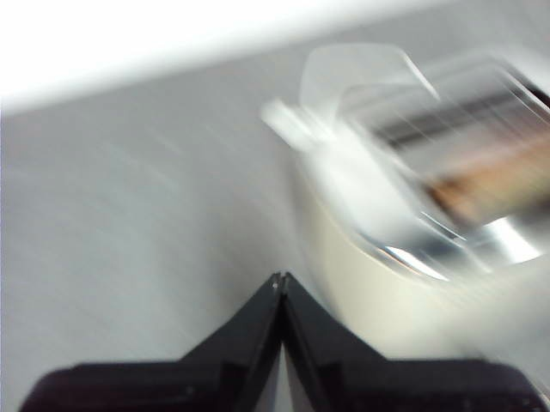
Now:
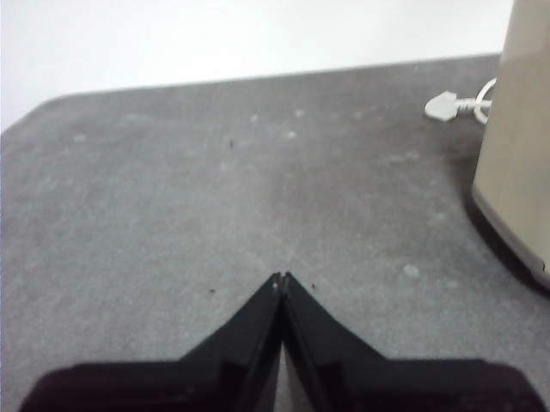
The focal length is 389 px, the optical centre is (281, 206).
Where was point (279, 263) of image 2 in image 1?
[179, 347]
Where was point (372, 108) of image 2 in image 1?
[232, 132]
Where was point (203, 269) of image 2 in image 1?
hidden
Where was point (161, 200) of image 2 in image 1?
[64, 296]
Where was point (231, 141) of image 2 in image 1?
[109, 200]
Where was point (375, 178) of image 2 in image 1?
[241, 232]
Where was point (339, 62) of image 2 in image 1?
[194, 57]
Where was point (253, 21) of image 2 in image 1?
[93, 34]
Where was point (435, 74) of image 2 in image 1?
[284, 70]
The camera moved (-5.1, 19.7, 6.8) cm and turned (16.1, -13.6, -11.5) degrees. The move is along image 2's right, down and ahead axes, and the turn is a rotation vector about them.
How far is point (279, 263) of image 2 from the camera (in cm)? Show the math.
Same point in image 1: (179, 347)
Lens distortion: small
With the camera's turn undone = (179, 347) rotated by (-16.1, 13.6, 11.5) degrees = (226, 460)
Parallax in y = 460 - 263 = 197 px
Pixels from centre = 460 - 206 = 254 px
Depth = (focal length × move down - pixels from centre × move ahead) / parallax = (389 × 19.7 - 254 × 6.8) / 197 = (7663.3 - 1727.2) / 197 = 5936.1 / 197 = 30.1 cm
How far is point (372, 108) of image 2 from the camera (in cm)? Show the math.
Same point in image 1: (232, 132)
Lens distortion: small
With the camera's turn undone = (232, 132) rotated by (-16.1, 13.6, 11.5) degrees = (329, 243)
Parallax in y = 243 - 108 = 135 px
Pixels from centre = 243 - 206 = 37 px
Depth = (focal length × move down - pixels from centre × move ahead) / parallax = (389 × 19.7 - 37 × 6.8) / 135 = (7663.3 - 251.6) / 135 = 7411.7 / 135 = 54.9 cm
